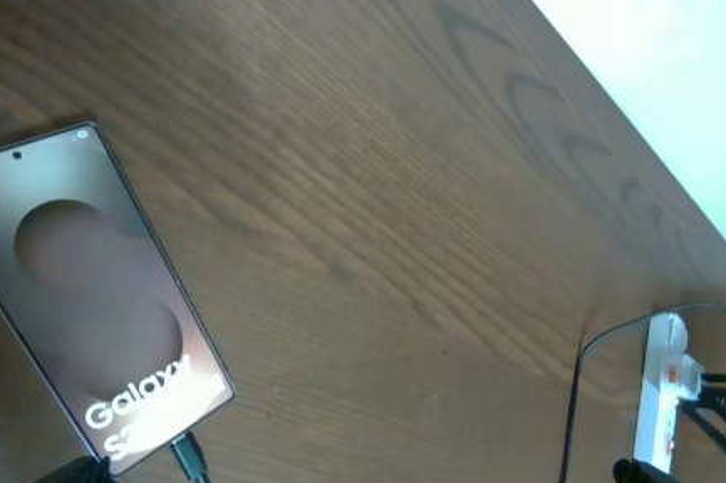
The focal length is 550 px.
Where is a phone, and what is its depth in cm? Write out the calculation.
Location: (37, 207)
Edge pixels: (4, 148), (184, 429)
Apparent span = √((184 − 4)² + (429 − 148)²) = 334 px
Real span ≈ 15.7 cm
Distance from the camera = focal length × real span / apparent span = 550 × 15.7 / 334 = 25.9 cm
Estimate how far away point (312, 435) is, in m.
0.355
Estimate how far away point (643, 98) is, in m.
0.639
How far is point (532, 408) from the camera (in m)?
0.522
